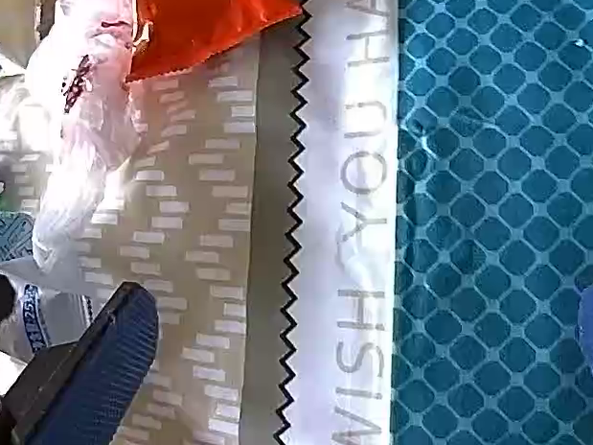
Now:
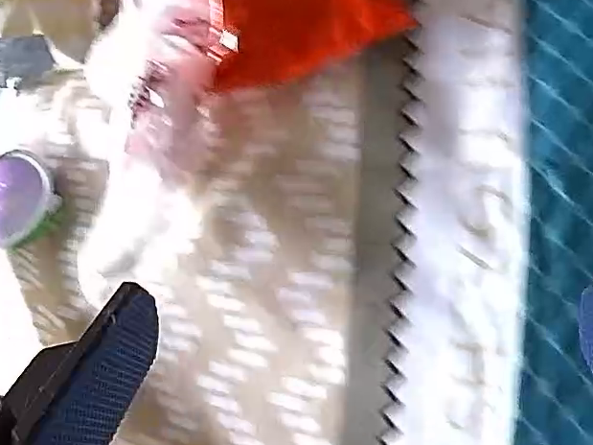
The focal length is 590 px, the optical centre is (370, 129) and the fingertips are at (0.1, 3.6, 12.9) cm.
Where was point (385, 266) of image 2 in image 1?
[281, 227]
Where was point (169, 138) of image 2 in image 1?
[102, 120]
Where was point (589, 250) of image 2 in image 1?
[457, 202]
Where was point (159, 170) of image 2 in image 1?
[92, 152]
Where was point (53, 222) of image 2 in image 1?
out of view
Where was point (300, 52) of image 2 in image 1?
[205, 42]
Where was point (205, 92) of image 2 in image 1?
[127, 80]
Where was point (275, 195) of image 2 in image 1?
[186, 169]
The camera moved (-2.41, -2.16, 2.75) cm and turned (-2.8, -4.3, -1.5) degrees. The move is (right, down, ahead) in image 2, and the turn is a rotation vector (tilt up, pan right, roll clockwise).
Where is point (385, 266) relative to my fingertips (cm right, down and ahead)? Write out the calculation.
In image 1: (281, 227)
Lens distortion: small
With the camera's turn undone = (281, 227) rotated by (2.8, 4.3, 1.5) degrees = (324, 195)
Shift in y = 195 - 266 = -71 px
Pixels from centre = 195 - 129 = 66 px
Depth = (focal length * move down - pixels from centre * move ahead) / shift = (590 * (-2.16) - 66 * 2.75) / (-71) = (-1274.4 - 181.5) / (-71) = -1455.9 / (-71) = 20.5 cm
Right of the camera = (x - centre x) * depth / focal length = (385 - 370) * 20.5 / 590 = 0.5 cm
Down from the camera = (y - centre y) * depth / focal length = (266 - 129) * 20.5 / 590 = 4.8 cm
From the fingertips = (right, down, depth) - fingertips = (0.5, 4.8, 20.5) - (0.1, 3.6, 12.9) = (0.4, 1.2, 7.6) cm
If I closed now, would that point be between the fingertips? no
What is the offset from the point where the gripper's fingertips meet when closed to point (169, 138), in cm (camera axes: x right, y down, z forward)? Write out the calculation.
In image 1: (102, 120)
Lens distortion: noticeable, but triangulation still works here
With the camera's turn undone = (102, 120) rotated by (2.8, 4.3, 1.5) degrees = (154, 86)
Shift in y = 86 - 138 = -52 px
Pixels from centre = 86 - 129 = -43 px
Depth = (focal length * move down - pixels from centre * move ahead) / shift = (590 * (-2.16) - (-43) * 2.75) / (-52) = (-1274.4 - (-118.25)) / (-52) = -1156.15 / (-52) = 22.2 cm
Right of the camera ≈ -7.9 cm
Down from the camera ≈ 0.4 cm
From the fingertips = (right, down, depth) - fingertips = (-7.9, 0.4, 22.2) - (0.1, 3.6, 12.9) = (-8.0, -3.2, 9.3) cm
If I closed now, would that point be between the fingertips? no
